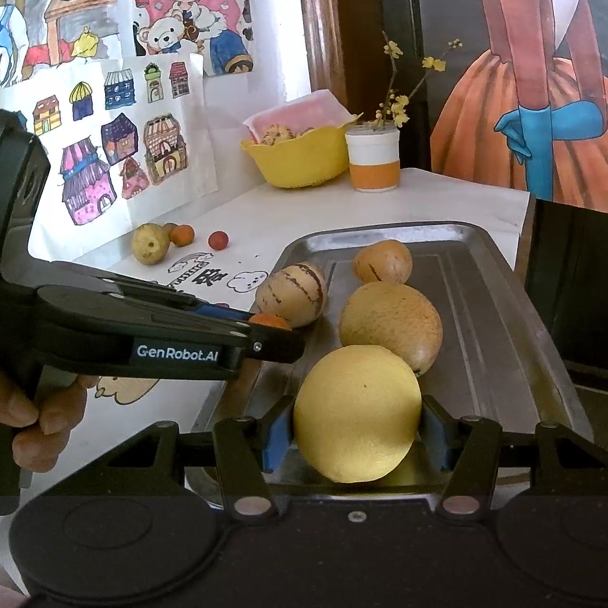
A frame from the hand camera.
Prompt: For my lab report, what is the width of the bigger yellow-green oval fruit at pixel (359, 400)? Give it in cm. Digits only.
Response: 4.5

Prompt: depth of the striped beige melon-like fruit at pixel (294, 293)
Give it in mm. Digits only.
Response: 239

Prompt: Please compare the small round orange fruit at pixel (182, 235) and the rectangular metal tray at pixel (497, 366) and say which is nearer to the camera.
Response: rectangular metal tray

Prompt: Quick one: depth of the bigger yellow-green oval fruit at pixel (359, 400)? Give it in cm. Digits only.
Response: 11.5

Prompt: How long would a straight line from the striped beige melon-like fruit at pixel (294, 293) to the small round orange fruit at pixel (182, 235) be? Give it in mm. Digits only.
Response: 288

